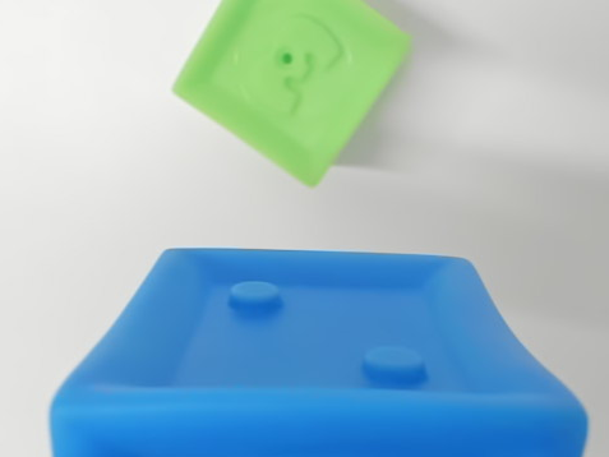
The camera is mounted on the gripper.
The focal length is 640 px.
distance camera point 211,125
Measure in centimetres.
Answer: 25.9 centimetres
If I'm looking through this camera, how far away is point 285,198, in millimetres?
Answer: 265 millimetres
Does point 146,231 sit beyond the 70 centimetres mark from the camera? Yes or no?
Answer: No
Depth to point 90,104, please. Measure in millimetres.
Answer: 259 millimetres
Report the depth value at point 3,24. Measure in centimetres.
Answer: 25.3 centimetres
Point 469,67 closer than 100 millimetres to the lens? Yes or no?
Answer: No
